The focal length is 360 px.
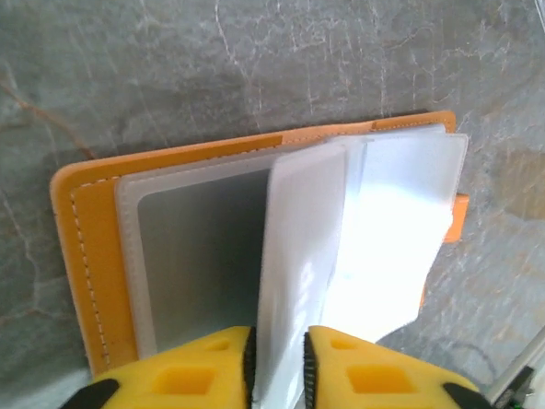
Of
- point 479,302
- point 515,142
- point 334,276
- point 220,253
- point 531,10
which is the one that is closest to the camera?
point 220,253

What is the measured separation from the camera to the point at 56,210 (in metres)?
0.075

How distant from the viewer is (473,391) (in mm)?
60

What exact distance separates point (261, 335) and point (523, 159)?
253 millimetres

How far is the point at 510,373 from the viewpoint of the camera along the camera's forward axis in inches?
17.64

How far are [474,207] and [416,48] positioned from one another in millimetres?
123

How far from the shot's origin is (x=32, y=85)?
0.225 ft

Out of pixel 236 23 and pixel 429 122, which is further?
pixel 429 122

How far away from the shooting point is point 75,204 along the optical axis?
0.076 meters

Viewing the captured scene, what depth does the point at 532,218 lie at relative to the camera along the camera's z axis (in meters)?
0.311

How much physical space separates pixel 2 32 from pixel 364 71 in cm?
10.2

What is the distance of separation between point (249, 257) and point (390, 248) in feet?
0.217

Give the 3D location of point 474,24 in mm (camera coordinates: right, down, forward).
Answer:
(92, -82, 164)

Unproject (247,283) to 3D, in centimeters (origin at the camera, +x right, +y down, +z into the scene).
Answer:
(-0.7, 2.3, 10.4)

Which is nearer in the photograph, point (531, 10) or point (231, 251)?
point (231, 251)

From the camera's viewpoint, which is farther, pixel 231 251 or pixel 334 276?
pixel 334 276

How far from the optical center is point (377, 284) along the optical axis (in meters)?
0.143

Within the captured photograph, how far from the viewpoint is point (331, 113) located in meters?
0.121

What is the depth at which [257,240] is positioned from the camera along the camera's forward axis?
3.97 inches

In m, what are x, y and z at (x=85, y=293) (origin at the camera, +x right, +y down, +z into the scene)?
(-0.043, 0.021, 0.083)

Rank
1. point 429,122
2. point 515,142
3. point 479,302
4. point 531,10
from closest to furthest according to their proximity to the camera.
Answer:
point 429,122
point 531,10
point 515,142
point 479,302

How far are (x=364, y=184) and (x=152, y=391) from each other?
0.290 feet

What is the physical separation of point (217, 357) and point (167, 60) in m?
0.066
